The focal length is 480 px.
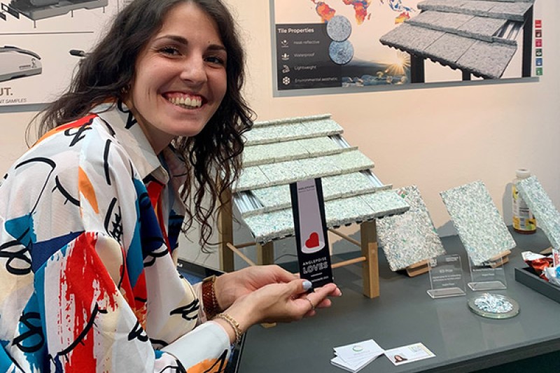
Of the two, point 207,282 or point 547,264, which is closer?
point 207,282

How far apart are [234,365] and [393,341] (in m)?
0.45

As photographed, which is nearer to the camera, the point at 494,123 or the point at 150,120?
the point at 150,120

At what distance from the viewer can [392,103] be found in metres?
1.85

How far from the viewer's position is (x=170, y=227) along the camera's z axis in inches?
37.9

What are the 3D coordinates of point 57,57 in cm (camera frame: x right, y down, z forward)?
(-69, -40, 148)

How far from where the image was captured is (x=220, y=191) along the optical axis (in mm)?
1226

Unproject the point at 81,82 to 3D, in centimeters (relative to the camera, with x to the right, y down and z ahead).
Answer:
(-36, -19, 86)

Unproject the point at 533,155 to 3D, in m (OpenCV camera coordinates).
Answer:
(1.11, -0.14, 2.10)

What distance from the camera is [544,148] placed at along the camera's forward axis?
2.12m

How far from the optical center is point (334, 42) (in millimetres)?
1731

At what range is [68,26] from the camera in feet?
4.83

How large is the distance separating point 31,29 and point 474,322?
5.02 feet

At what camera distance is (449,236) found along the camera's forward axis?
2002 millimetres

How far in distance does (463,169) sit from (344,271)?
75 centimetres

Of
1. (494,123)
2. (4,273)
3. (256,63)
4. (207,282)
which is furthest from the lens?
(494,123)

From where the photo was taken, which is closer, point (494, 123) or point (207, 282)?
point (207, 282)

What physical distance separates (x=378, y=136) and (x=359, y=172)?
47 centimetres

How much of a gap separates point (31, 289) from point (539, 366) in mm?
1424

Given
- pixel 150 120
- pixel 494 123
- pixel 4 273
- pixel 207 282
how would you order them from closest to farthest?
pixel 4 273, pixel 150 120, pixel 207 282, pixel 494 123

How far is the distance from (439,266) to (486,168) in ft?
2.60

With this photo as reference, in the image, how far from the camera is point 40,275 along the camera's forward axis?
56 cm

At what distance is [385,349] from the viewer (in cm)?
116
